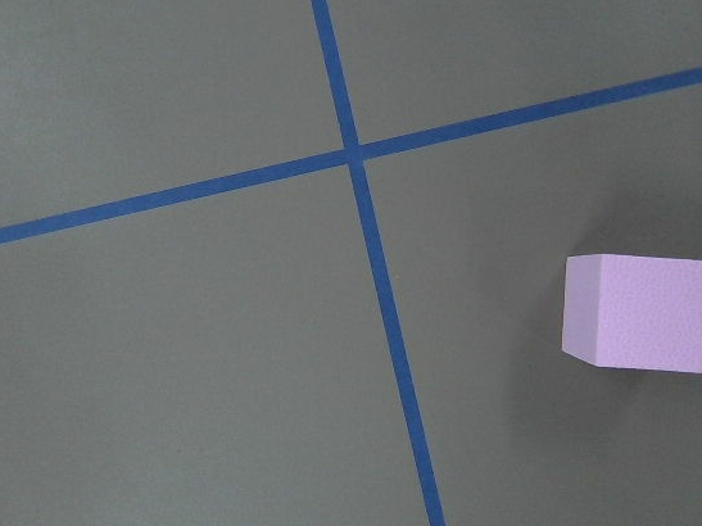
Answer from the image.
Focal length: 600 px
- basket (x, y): not visible
